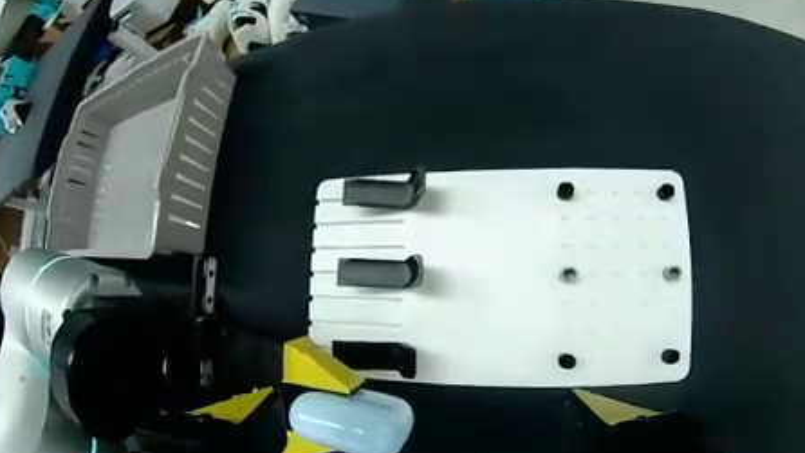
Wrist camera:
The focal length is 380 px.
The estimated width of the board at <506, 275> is 6.2 inches.
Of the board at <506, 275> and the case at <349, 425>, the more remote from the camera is the board.
